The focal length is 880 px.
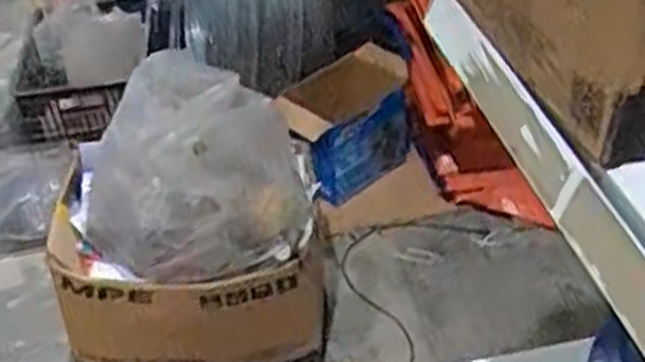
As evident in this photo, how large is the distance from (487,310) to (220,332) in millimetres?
571

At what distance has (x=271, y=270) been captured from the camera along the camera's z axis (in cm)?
140.3

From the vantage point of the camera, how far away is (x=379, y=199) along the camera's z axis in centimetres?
191.4

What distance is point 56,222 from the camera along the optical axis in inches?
57.39

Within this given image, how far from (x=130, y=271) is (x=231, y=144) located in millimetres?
263

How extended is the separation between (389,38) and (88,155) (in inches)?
31.59

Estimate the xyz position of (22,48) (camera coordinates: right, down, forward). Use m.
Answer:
(-0.793, -0.350, 2.341)

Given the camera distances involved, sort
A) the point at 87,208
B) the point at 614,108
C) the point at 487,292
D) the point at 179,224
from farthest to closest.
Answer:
the point at 487,292 > the point at 87,208 > the point at 179,224 > the point at 614,108

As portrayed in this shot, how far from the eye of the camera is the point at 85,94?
1.97m

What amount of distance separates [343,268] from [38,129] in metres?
0.78

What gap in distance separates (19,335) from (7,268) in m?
0.20

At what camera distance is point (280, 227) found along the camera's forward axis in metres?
1.34

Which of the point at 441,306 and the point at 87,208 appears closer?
the point at 87,208

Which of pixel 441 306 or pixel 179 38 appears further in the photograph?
pixel 179 38

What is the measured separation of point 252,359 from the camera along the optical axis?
1556 millimetres

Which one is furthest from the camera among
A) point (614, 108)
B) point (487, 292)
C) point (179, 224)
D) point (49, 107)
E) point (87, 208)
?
point (49, 107)

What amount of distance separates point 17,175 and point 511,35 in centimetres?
164.4

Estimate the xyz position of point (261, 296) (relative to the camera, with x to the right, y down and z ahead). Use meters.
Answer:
(-0.101, 0.190, 1.447)

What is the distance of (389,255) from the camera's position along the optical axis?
6.000 feet

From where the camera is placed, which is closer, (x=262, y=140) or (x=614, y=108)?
(x=614, y=108)

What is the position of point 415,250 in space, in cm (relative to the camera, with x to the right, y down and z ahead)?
(19.4, 14.4, 183.6)

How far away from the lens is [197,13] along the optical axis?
215.0 centimetres

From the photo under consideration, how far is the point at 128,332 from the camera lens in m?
1.46
